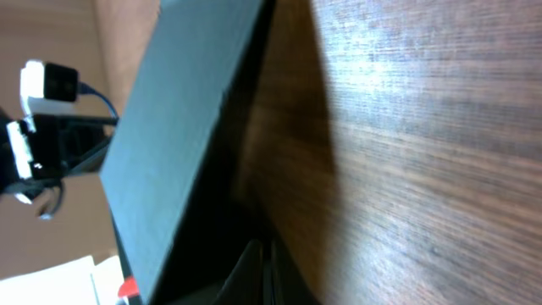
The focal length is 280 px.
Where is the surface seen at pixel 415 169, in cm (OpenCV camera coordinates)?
(5.0, 0.6, 9.4)

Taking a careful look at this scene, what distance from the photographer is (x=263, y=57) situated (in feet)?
0.50

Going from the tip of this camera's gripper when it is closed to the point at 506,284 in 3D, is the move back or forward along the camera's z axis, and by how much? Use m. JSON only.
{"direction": "back", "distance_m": 0.017}

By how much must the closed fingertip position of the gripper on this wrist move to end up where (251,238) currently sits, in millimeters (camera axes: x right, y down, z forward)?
(-12, 28, 105)

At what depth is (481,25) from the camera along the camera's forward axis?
72 mm

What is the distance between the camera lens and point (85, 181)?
770 mm

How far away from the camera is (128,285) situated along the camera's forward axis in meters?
0.23

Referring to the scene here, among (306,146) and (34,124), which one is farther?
(34,124)

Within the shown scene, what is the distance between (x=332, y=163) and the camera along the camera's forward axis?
125 millimetres

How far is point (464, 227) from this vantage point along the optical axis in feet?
0.28

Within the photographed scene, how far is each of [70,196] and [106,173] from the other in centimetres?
67.5

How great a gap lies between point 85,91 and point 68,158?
99 mm

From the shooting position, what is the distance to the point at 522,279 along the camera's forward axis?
0.07 m

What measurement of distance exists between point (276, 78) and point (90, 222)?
2.896 feet

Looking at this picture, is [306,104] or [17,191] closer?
[306,104]

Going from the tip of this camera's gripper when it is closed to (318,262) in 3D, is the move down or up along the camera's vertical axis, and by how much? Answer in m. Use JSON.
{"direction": "down", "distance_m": 0.024}

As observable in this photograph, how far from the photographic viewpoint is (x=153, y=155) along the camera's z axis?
0.16 m

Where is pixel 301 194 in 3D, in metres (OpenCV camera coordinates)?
(0.017, 0.023, 0.147)

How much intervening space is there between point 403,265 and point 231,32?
5.16 inches

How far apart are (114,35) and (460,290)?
0.62m

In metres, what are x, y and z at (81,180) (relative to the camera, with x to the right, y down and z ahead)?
(-0.525, 0.082, 0.766)

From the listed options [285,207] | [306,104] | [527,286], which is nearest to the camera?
[527,286]

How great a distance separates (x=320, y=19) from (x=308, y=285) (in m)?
0.14

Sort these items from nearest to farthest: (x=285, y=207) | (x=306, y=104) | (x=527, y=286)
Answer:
(x=527, y=286) → (x=306, y=104) → (x=285, y=207)

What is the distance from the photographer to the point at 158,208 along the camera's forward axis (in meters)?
0.14

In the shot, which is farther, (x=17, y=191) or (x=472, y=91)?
(x=17, y=191)

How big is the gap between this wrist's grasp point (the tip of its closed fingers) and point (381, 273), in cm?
5.3
